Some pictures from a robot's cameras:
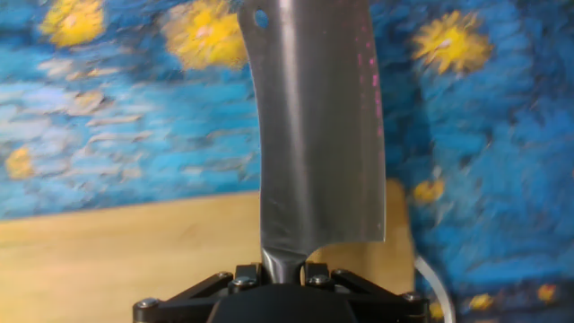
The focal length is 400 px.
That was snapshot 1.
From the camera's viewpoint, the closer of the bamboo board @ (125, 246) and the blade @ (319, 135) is the blade.
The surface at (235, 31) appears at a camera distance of 316 millimetres.
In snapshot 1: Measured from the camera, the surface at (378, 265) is 307 millimetres away.
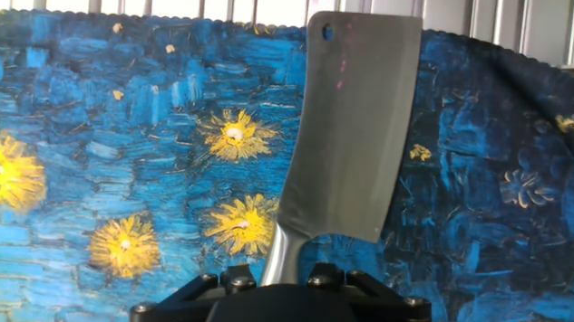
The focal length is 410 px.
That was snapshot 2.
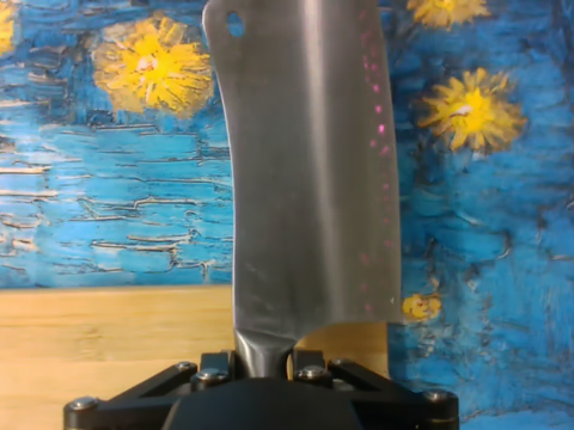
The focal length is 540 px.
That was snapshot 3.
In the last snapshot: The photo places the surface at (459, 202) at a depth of 323 millimetres.
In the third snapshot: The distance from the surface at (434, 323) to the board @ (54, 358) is 216 millimetres.
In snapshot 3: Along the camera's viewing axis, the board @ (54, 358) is 292 millimetres out.
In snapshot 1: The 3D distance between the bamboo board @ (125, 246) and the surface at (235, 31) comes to 183 millimetres.
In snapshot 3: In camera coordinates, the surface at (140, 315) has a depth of 296 millimetres.
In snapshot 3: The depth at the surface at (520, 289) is 326 millimetres.
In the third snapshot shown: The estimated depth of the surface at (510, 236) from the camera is 326 millimetres.
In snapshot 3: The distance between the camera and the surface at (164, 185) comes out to 312 millimetres.
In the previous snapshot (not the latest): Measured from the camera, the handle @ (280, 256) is 303 millimetres away.
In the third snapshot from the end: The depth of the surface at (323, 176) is 184 millimetres.
